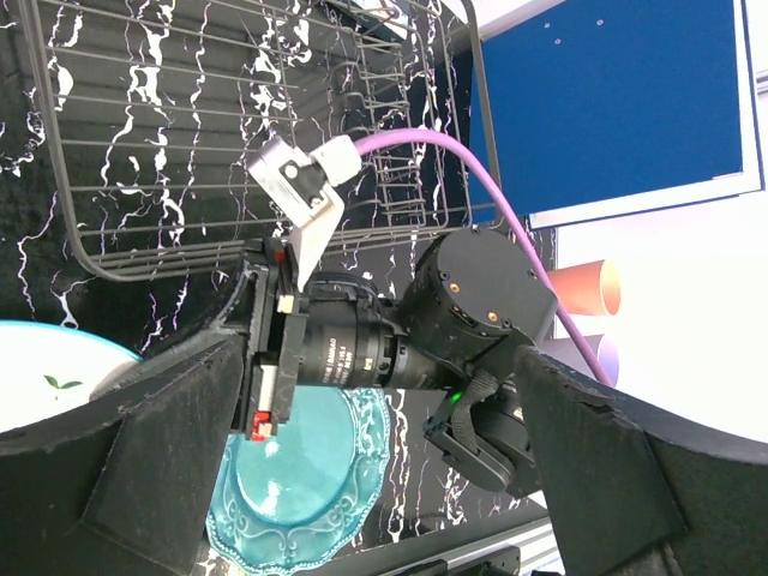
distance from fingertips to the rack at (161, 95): 13.0 inches
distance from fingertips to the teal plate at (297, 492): 13.0 inches
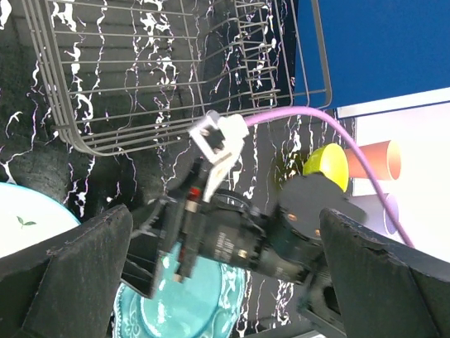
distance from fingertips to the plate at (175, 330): 12.9 inches
